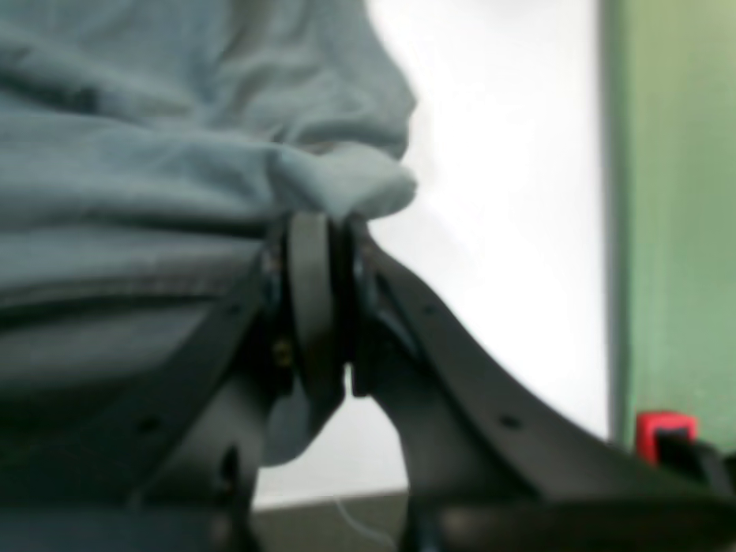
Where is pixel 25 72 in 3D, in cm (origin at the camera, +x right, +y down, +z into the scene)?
(-11.1, -6.6, 13.1)

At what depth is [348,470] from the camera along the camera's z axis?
193 millimetres

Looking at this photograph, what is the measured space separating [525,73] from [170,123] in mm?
174

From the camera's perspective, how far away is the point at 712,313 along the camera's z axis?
0.821 ft

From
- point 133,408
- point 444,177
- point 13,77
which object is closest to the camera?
point 133,408

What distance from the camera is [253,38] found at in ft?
0.53

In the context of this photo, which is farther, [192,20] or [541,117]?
[541,117]

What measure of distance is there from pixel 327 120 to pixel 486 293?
11.1cm

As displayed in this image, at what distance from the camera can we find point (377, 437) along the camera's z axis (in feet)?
0.65

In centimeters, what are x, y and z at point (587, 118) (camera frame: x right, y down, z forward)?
(11.3, -8.2, 23.3)

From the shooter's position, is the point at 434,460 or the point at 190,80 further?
the point at 190,80

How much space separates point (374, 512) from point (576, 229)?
0.557 ft

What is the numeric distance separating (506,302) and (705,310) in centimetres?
12.0

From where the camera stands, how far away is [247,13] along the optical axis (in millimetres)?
161

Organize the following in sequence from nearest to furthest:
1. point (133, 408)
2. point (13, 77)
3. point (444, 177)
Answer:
point (133, 408)
point (13, 77)
point (444, 177)

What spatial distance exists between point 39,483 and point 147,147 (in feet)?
0.40

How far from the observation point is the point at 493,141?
0.22 metres

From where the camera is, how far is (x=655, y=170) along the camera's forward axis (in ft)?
0.80

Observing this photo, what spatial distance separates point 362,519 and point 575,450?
165mm

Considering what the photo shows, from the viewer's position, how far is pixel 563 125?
0.23 m

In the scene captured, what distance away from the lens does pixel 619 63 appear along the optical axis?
0.24 metres

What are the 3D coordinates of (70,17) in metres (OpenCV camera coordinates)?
(-0.102, -0.089, 0.140)
